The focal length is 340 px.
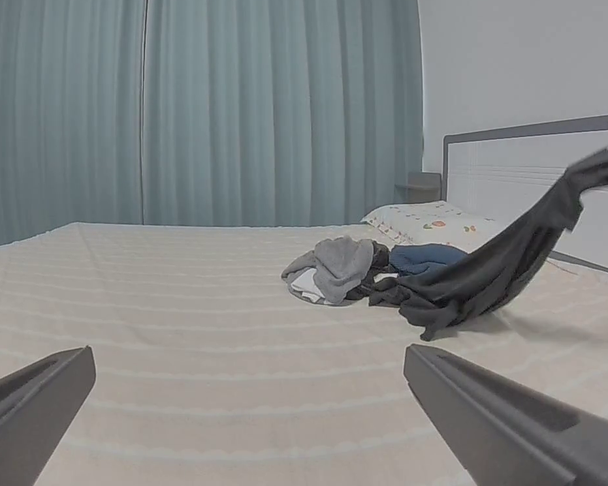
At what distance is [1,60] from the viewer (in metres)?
1.470

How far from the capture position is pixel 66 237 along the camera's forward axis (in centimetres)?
119.7

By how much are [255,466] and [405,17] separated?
2301 millimetres

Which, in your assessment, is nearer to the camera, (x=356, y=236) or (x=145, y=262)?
(x=145, y=262)

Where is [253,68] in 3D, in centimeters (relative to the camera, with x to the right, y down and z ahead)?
(-26.6, -98.8, 175.1)

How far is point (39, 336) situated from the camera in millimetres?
499

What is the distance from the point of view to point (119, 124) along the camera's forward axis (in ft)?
5.592

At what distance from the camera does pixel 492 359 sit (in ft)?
1.769

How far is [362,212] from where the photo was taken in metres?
2.076

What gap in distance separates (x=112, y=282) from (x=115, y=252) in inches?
12.68

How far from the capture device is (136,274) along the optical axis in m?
0.867

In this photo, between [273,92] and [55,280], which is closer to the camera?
[55,280]

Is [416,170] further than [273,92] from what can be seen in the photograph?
Yes

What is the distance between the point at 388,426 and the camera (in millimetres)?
405

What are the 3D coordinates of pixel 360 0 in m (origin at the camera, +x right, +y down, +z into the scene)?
(0.398, -1.445, 1.745)

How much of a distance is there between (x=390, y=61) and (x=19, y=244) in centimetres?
215.9

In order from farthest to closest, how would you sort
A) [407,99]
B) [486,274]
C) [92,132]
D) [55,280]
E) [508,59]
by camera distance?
[407,99]
[92,132]
[508,59]
[55,280]
[486,274]

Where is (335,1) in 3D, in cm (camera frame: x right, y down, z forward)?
(23.6, -142.0, 172.3)

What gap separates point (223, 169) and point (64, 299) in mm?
1327

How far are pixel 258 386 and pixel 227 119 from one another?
5.393 ft

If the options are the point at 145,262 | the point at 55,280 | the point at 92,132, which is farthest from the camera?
the point at 92,132

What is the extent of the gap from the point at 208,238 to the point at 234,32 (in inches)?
48.71

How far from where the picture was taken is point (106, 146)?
171.8cm
